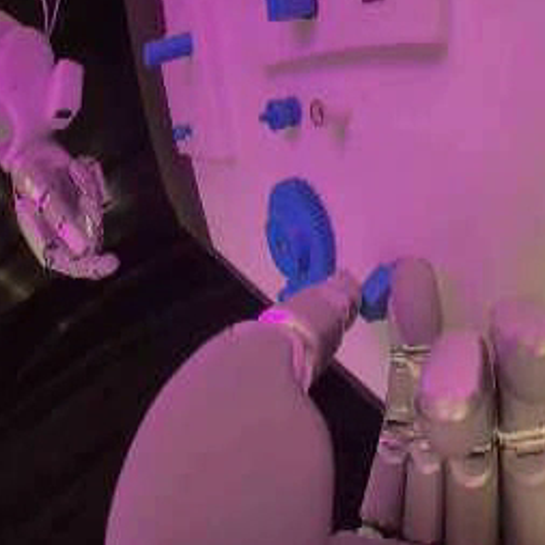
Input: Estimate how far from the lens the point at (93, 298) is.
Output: 1038 mm.
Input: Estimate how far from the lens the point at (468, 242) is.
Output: 105 mm.
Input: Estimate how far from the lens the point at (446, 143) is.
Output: 100 mm.
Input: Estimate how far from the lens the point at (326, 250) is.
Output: 184 mm.
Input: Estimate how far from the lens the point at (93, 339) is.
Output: 954 mm.
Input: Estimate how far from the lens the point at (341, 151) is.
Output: 155 mm.
